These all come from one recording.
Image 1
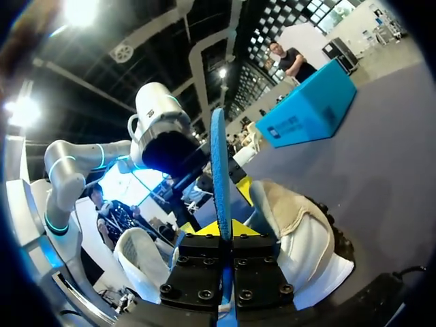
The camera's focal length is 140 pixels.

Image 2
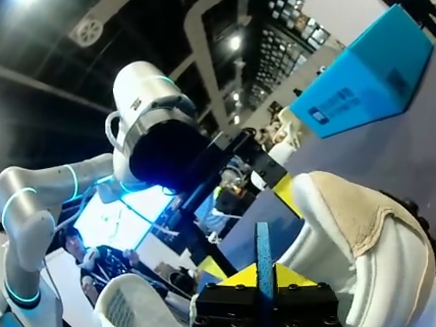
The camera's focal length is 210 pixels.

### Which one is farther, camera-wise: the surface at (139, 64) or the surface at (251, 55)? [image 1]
the surface at (251, 55)

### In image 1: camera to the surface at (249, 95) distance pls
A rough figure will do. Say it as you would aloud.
six hundred ninety-six centimetres

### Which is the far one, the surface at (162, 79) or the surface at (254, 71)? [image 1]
the surface at (254, 71)

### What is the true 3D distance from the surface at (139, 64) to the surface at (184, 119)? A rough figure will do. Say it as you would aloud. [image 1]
five hundred forty centimetres

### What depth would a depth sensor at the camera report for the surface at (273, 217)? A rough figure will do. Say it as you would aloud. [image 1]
eight centimetres

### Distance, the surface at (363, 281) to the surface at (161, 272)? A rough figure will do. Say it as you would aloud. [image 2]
three hundred sixty-two centimetres

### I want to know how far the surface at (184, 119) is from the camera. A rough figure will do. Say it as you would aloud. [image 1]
twenty-five centimetres

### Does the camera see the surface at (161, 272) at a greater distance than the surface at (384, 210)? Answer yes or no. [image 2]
yes

